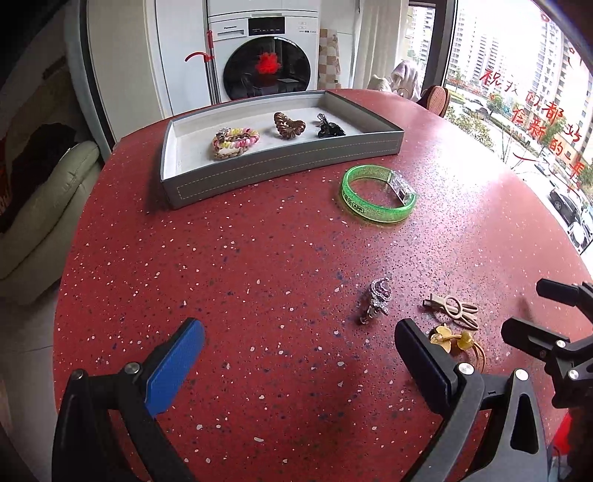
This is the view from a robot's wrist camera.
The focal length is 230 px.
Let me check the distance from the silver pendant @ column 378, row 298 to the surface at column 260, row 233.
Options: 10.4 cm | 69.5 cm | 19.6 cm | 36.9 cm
10.4 cm
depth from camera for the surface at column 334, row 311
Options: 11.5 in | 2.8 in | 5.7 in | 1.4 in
5.7 in
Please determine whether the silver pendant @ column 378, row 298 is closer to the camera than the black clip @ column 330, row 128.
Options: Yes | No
Yes
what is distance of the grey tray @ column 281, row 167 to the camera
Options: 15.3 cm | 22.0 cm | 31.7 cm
22.0 cm
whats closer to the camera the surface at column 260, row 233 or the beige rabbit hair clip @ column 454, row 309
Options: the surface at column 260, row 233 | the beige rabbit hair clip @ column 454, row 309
the beige rabbit hair clip @ column 454, row 309
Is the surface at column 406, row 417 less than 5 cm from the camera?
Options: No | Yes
No
